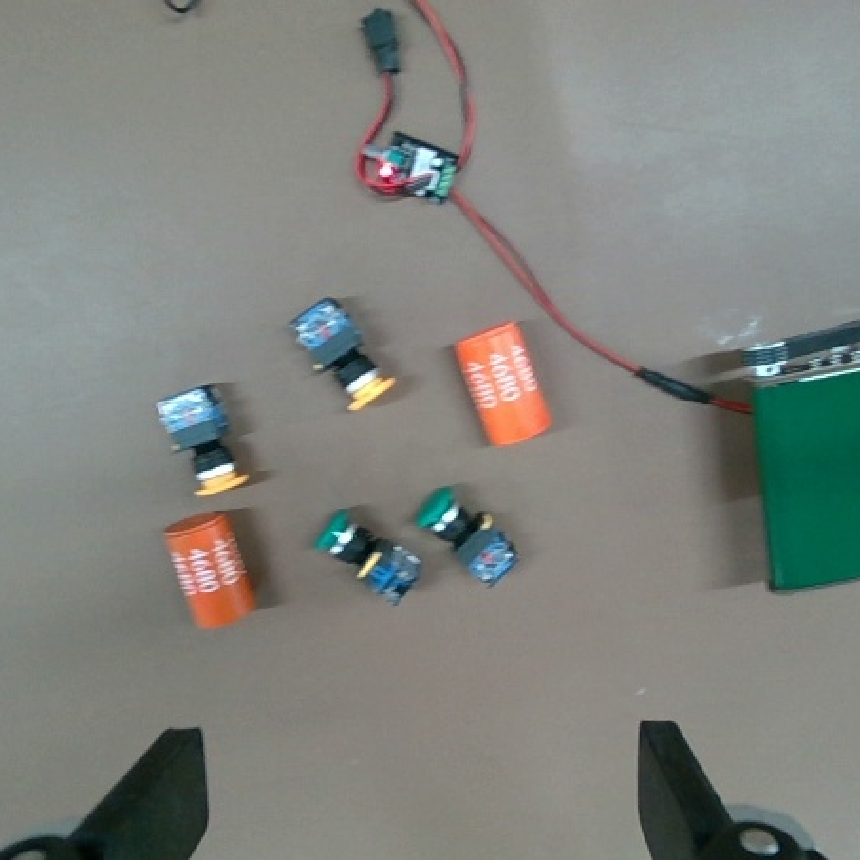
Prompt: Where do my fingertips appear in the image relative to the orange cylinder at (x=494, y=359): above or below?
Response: below

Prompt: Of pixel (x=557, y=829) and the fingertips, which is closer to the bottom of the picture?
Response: pixel (x=557, y=829)

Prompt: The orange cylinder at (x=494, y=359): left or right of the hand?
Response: right

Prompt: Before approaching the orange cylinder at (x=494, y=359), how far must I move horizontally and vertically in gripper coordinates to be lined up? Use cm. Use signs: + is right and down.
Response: 2.4, -10.4

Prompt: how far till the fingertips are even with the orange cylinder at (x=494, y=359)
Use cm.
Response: 35.8

